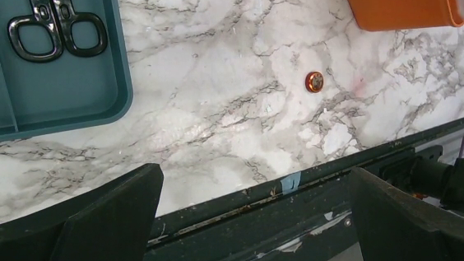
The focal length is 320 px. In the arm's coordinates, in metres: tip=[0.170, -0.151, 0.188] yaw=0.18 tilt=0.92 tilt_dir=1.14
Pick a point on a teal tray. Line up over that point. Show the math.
Teal tray: at (70, 93)
Where the gripper would land: (140, 130)
Gap right in the picture ≈ -0.052 m
Gap up in the picture ≈ 0.035 m
Picture right, in the arm's axes = (cos(yaw), sin(yaw)) = (cos(0.18), sin(0.18)) = (0.984, 0.179)
Picture up, in the arm's axes = (-sin(yaw), cos(yaw)) = (-0.179, 0.984)
Move = gap right * picture right + gap up * picture up = -0.052 * (0.984, 0.179) + 0.035 * (-0.179, 0.984) = (-0.057, 0.025) m
New position = tip + move = (0.170, -0.151) + (-0.057, 0.025) = (0.113, -0.126) m
Length of the move = sqrt((-0.057)^2 + 0.025^2) = 0.062 m
Lined up before the move (within 0.02 m)? 0.062 >= 0.02, so no
